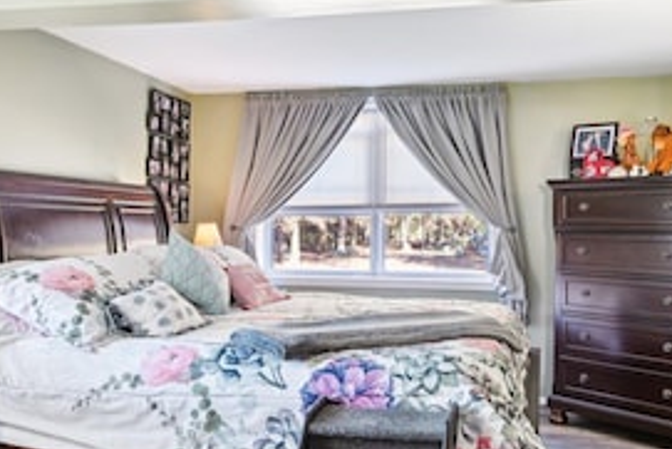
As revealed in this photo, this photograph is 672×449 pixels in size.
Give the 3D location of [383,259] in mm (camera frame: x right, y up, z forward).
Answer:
(358, -249, 5709)

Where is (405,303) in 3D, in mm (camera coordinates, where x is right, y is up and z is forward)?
(346, -385, 3760)

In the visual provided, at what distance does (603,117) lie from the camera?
517cm

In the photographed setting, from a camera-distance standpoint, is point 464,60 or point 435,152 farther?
point 435,152

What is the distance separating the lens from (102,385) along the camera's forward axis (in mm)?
2639

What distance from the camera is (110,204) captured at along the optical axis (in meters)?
4.37

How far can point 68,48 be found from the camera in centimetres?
422

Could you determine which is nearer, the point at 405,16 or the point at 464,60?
the point at 405,16

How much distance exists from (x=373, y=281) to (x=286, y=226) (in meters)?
0.83

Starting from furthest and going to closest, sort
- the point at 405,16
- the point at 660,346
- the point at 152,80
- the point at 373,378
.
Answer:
the point at 152,80, the point at 660,346, the point at 405,16, the point at 373,378

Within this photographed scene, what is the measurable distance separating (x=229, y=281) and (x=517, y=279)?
7.29 feet

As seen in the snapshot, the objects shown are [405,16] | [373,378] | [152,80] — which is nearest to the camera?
[373,378]

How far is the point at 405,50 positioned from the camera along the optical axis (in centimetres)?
431

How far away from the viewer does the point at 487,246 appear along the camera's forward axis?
5474 mm

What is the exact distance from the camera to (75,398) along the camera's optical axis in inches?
104

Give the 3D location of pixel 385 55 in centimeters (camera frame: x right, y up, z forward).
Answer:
(30, 102, 444)

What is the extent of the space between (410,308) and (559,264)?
1.77m

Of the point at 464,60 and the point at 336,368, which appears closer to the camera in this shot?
the point at 336,368

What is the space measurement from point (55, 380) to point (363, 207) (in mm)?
3320

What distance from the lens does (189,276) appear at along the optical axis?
3505mm

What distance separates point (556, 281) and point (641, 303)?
0.56 meters

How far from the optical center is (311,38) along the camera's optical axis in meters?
4.02

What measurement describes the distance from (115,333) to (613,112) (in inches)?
147
